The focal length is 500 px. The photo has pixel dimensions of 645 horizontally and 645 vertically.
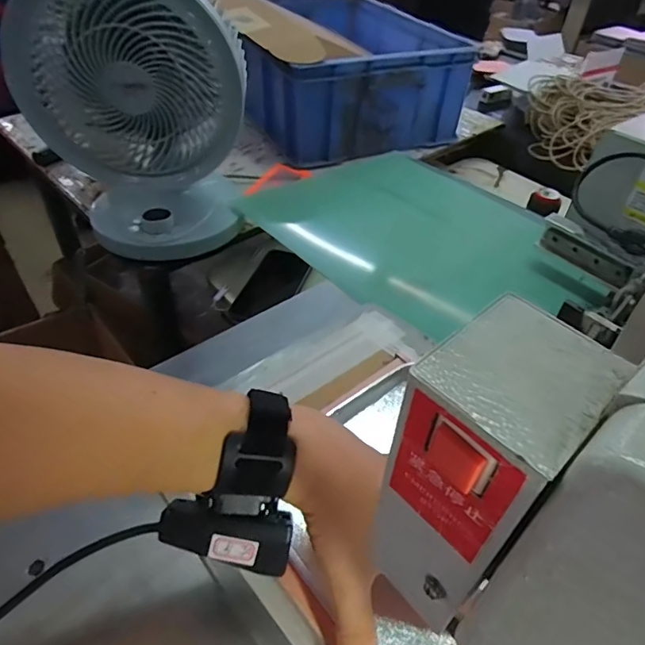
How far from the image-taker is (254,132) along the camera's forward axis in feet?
2.962

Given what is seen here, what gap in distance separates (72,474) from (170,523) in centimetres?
6.1

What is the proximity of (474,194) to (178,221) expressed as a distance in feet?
1.422

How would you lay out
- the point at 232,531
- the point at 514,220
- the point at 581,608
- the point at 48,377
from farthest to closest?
the point at 514,220 → the point at 232,531 → the point at 48,377 → the point at 581,608

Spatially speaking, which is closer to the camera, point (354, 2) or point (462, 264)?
point (462, 264)

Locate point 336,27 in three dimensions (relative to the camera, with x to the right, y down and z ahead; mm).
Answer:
(32, -655, 1075)

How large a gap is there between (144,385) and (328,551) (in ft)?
0.423

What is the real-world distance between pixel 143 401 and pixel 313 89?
632 millimetres

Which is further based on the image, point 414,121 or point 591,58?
point 591,58

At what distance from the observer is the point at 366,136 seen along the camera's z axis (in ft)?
2.709

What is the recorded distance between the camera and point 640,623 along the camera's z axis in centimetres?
10.6

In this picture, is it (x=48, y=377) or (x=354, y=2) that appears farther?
(x=354, y=2)

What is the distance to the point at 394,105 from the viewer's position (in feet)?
2.605

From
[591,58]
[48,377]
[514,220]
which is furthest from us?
[591,58]

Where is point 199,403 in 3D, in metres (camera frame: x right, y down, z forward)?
(-0.062, 0.040, 0.255)

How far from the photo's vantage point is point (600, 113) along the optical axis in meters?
0.911

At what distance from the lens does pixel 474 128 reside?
0.962 metres

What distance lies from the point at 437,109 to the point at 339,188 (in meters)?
0.278

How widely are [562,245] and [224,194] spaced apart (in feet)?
1.385

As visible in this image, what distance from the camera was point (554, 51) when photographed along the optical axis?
1.098 meters

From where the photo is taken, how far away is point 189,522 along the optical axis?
0.892 feet

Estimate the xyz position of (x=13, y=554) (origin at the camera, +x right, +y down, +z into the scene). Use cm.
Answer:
(-22.4, 16.8, 37.7)

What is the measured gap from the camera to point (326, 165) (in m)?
0.812
